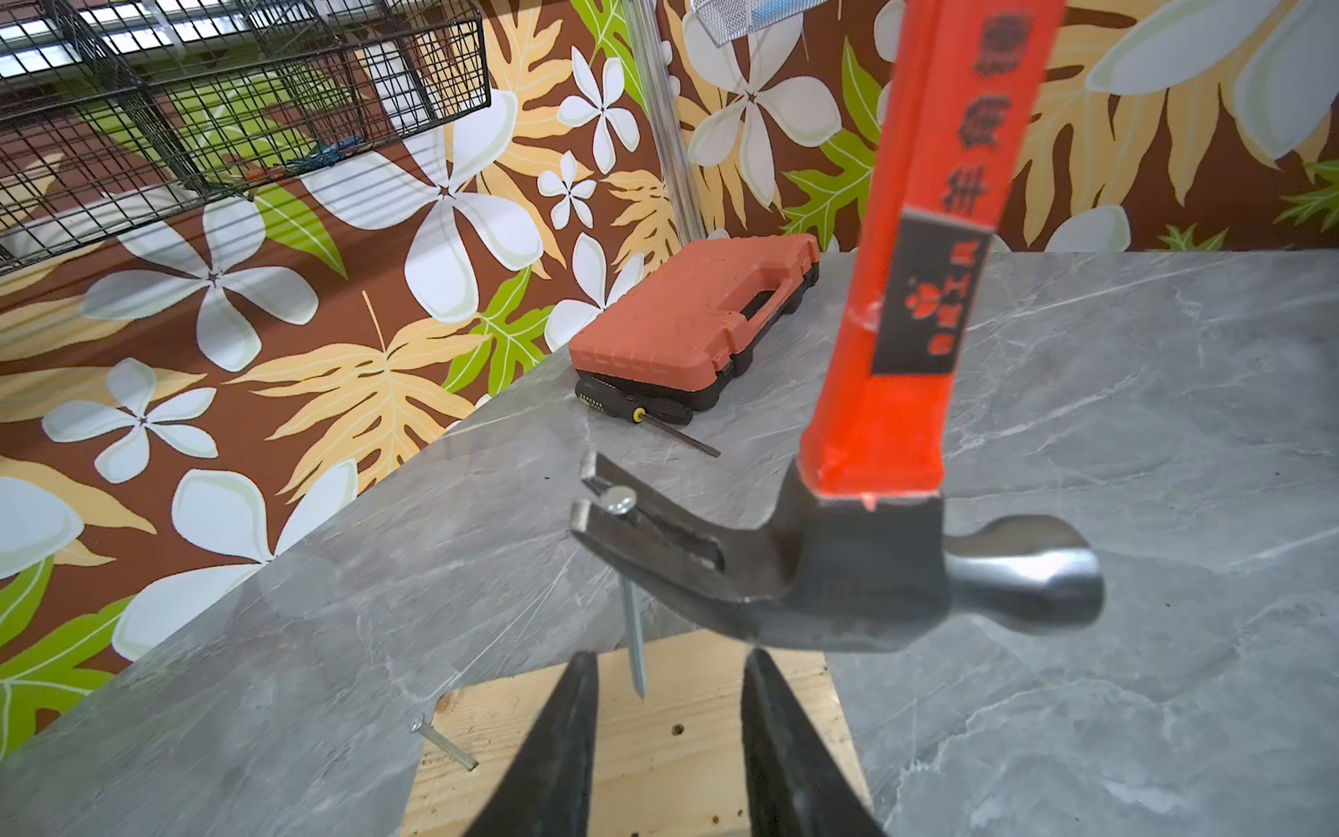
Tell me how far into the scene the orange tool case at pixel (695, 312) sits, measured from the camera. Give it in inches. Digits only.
19.0
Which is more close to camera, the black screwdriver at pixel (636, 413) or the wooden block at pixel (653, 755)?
wooden block
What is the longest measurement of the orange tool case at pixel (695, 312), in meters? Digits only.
0.310
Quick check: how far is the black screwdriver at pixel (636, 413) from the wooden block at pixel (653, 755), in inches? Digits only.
11.3
